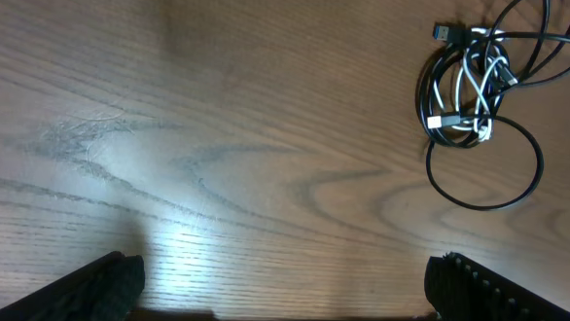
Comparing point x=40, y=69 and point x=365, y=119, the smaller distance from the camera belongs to point x=40, y=69.
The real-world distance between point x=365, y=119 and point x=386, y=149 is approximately 5 cm.
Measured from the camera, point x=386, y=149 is 33 cm away.
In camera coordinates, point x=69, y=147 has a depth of 24 cm.
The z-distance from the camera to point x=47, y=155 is 23 cm.
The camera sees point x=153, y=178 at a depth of 26 cm.
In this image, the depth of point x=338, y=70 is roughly 29 cm.
